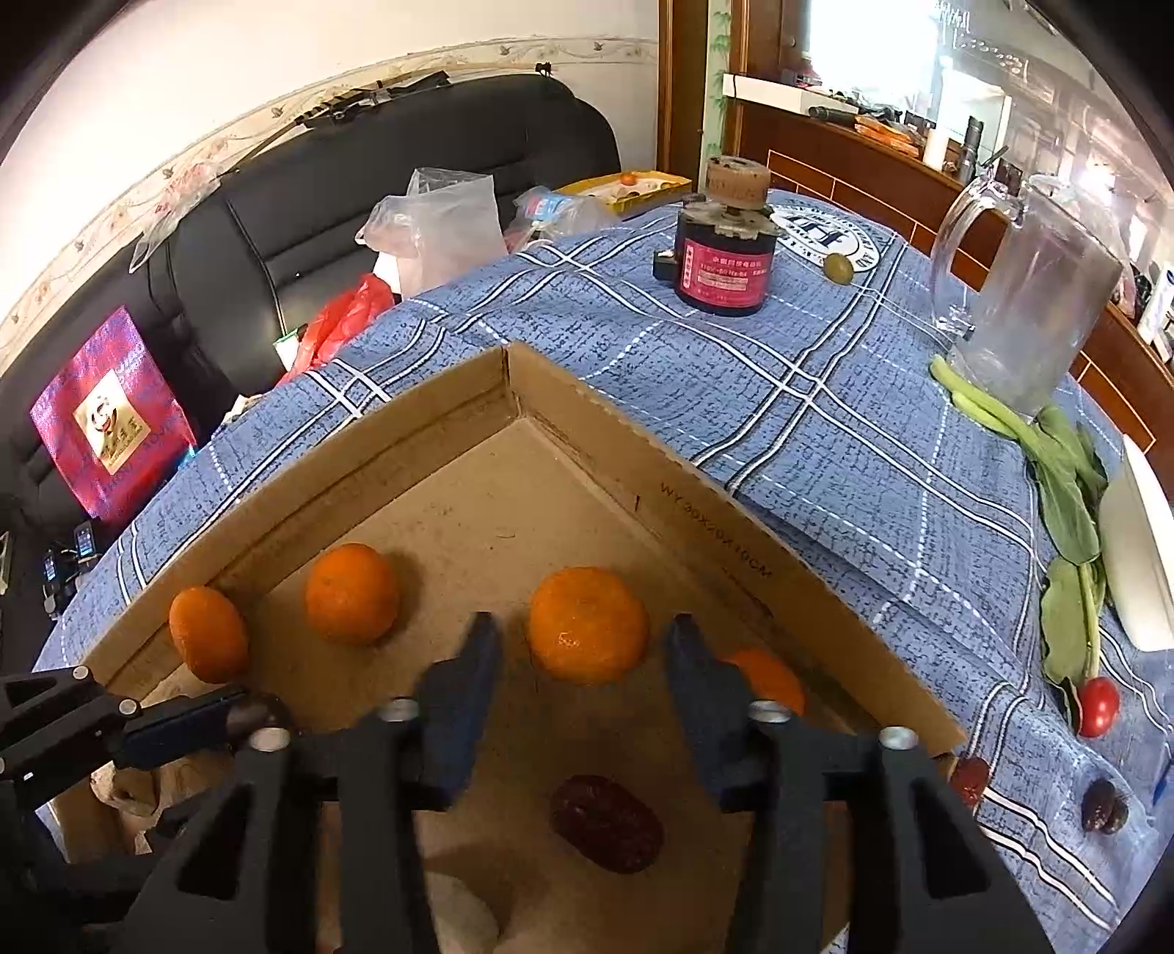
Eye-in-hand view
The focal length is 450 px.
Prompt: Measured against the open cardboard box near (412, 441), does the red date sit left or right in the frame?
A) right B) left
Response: A)

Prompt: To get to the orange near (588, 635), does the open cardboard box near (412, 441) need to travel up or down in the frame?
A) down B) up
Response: A)

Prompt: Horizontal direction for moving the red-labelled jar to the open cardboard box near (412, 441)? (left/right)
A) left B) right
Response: A)

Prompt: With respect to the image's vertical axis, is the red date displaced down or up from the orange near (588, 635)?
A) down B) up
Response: A)

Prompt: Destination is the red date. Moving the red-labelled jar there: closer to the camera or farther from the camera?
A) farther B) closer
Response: B)

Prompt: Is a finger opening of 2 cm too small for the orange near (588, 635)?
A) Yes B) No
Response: A)

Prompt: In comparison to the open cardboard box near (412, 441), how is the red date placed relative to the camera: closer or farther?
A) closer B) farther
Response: A)

